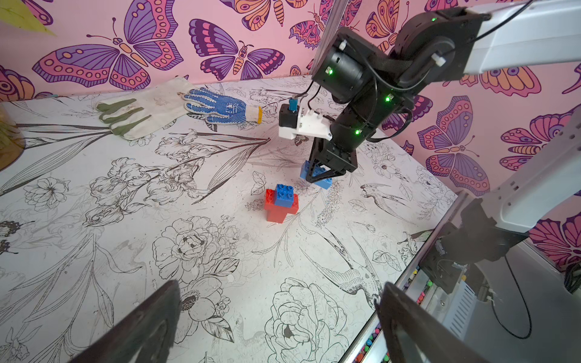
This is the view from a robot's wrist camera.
### Taking 0.15 meters as the threshold, is the square blue brick at (284, 195) beyond it from the camera?
yep

### Please report the distance between the lens and the short red brick at (276, 217). Answer in a sentence.
The estimated depth of the short red brick at (276, 217) from the camera is 0.398 meters.

### depth check: point (397, 201) beyond point (352, 109)?
yep

### If you measured straight from the short red brick at (276, 217) to the square blue brick at (284, 195) with a ruler, what would you get? Answer in a sentence.
The Euclidean distance from the short red brick at (276, 217) to the square blue brick at (284, 195) measures 0.059 meters.

